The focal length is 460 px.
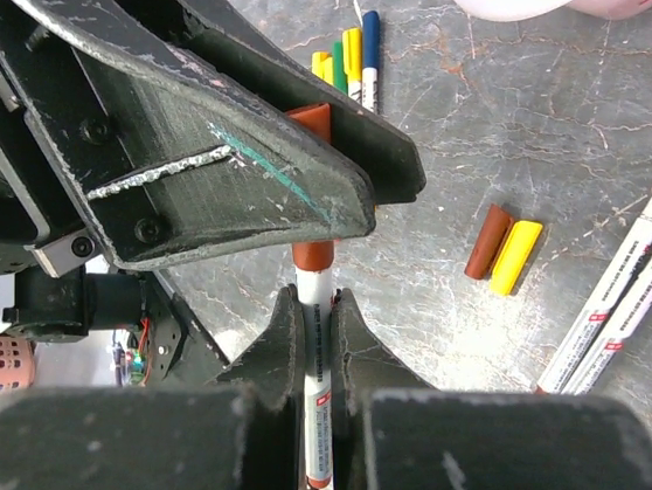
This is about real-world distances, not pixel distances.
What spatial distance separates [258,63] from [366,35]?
0.778ft

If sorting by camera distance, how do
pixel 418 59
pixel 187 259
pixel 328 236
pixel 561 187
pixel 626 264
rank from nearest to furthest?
pixel 328 236 → pixel 187 259 → pixel 626 264 → pixel 561 187 → pixel 418 59

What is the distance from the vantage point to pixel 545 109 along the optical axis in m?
0.242

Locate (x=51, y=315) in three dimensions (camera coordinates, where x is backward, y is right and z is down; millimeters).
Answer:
(-418, -253, 65)

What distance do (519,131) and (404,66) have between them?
9.7 centimetres

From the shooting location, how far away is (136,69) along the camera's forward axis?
9.6 cm

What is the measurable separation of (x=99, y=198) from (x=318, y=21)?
0.306 m

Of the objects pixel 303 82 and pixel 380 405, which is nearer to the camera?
pixel 380 405

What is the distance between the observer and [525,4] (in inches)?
5.81

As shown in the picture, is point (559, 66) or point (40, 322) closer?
point (559, 66)

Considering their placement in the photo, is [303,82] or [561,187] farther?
[561,187]

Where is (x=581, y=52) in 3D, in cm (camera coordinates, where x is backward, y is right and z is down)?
(-23.2, 13.1, -9.9)

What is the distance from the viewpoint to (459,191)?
0.894 feet

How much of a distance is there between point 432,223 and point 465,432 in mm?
258

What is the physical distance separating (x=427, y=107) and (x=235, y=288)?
0.231m

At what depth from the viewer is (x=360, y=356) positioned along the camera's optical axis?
89 mm

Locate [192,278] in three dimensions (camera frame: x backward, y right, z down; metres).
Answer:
(-0.468, -0.137, 0.035)

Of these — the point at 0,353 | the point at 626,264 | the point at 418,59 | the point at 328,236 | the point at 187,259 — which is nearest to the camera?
the point at 328,236

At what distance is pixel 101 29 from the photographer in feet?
0.325

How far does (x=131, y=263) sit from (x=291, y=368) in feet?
0.220

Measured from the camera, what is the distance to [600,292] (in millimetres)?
209

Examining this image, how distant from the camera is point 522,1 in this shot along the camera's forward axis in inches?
5.83

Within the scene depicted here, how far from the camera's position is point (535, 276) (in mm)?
238
